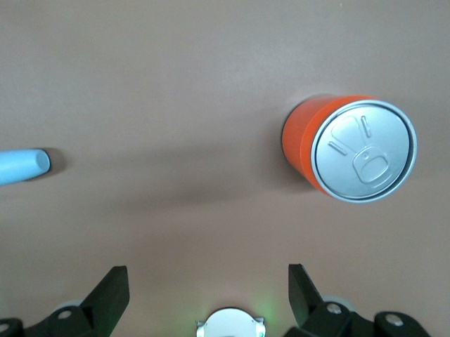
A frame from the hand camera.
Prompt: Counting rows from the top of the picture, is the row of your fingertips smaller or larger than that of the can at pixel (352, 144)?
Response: The row number is larger for the fingertips.

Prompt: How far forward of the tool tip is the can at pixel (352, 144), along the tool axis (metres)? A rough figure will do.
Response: 0.26 metres from the fingertips.

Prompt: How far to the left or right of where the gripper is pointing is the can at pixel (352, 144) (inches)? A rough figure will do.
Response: Estimate: 8 inches to the right.

